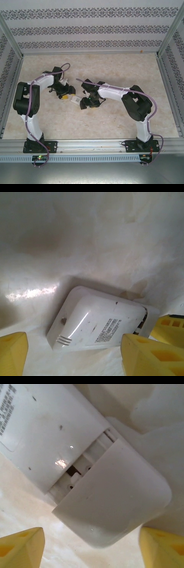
* **the printed label seen at 108,330 ahead of fingertips along the tool axis:** 3.0 cm
* **the printed label seen at 108,330 left-right relation to gripper:** right
